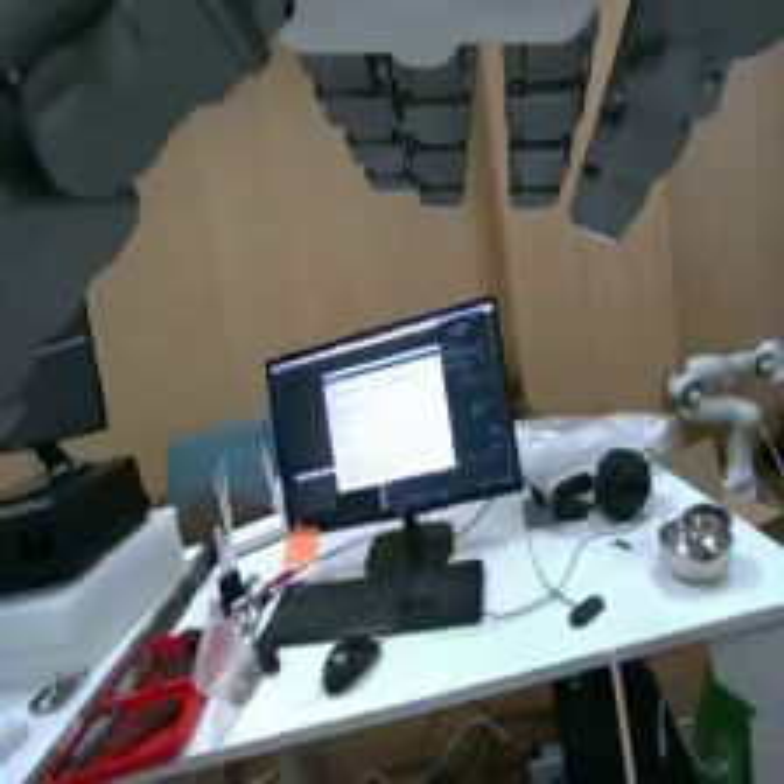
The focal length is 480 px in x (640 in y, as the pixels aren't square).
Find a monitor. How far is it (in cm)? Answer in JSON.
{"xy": [393, 421], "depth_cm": 108.2}
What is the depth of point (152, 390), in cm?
278.5
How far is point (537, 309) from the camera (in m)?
2.546
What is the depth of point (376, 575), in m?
1.031
